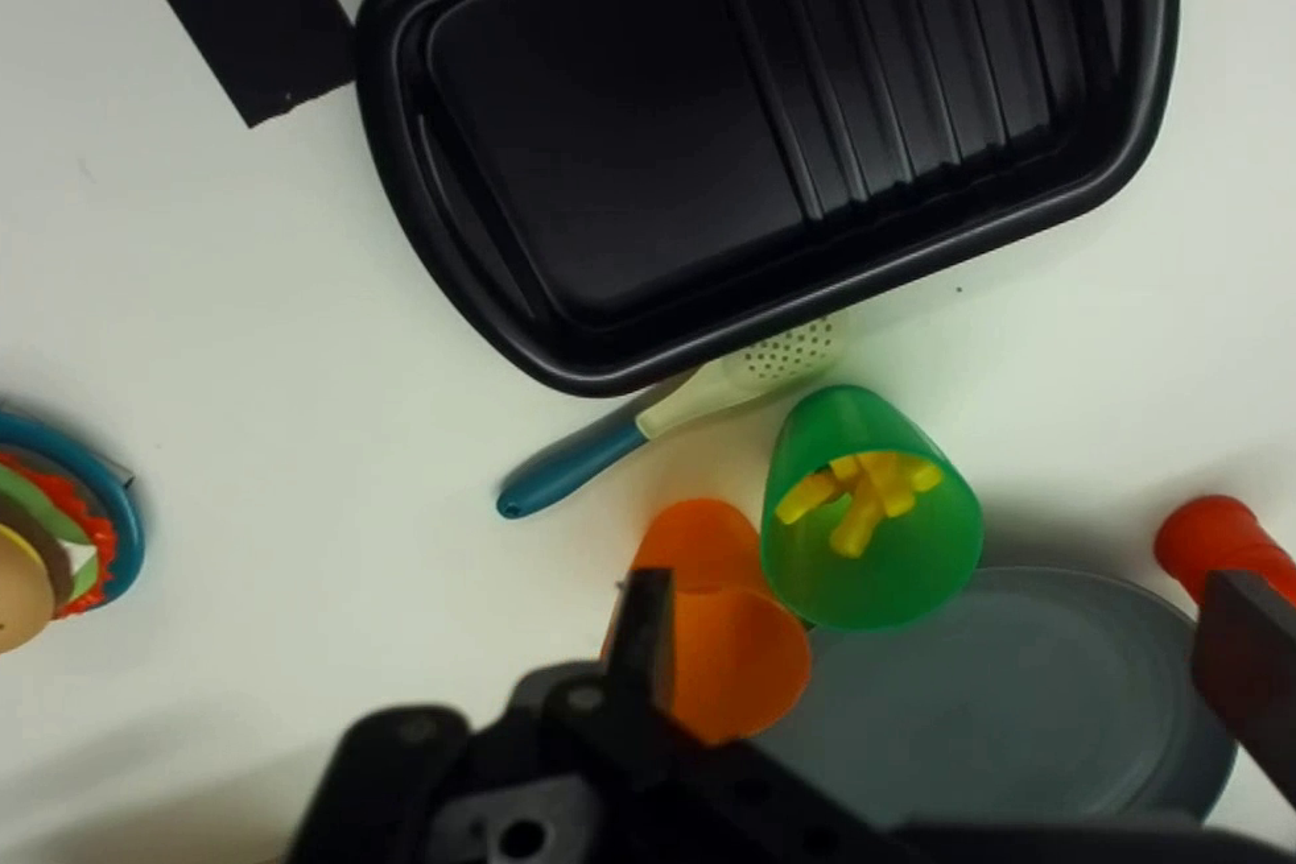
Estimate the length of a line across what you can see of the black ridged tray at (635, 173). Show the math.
Real span ≈ 24.0 cm
Opposite edges: (388, 201), (1105, 201)
Apparent span = 1105 − 388 = 717 px
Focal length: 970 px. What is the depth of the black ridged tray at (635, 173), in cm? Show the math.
Distance = focal length × real span ÷ apparent span = 970 × 24.0 ÷ 717 = 32.5 cm
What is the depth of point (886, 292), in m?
0.374
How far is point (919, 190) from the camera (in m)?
0.352
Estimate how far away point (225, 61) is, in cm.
32.1
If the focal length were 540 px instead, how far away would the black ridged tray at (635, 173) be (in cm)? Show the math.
Distance = focal length × real span ÷ apparent span = 540 × 24.0 ÷ 717 = 18.1 cm
